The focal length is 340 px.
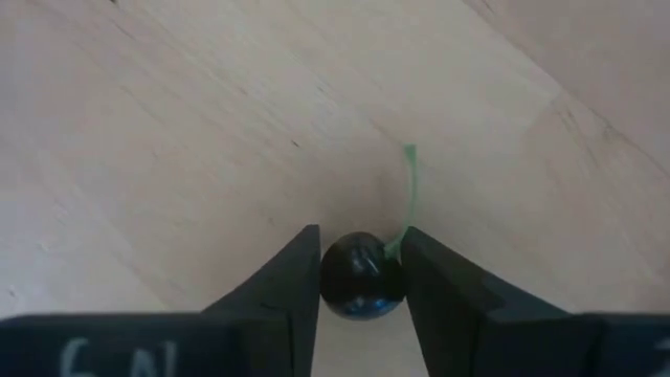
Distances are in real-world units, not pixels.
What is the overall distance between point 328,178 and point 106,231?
0.256 ft

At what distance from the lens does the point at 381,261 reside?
0.303ft

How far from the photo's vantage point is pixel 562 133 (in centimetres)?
9.9

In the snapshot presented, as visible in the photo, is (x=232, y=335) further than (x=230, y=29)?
No

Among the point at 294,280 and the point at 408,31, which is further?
the point at 408,31

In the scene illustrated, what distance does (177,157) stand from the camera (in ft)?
0.364

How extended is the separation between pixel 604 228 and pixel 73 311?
0.173 metres

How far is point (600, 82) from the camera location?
0.319 ft

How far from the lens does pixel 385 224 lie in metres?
0.105

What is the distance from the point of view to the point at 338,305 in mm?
93

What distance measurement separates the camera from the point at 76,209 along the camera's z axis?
0.377ft

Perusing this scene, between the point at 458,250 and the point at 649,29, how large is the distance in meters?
0.083

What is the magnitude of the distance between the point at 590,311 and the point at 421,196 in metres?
0.060

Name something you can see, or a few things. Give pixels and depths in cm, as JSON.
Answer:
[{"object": "dark round cherry", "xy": [361, 274], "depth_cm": 9.1}]

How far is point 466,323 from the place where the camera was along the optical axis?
6.8cm

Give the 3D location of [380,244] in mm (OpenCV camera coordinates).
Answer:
(13, 16, 96)

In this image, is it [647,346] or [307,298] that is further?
[307,298]

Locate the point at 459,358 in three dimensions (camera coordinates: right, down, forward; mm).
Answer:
(27, 36, 72)
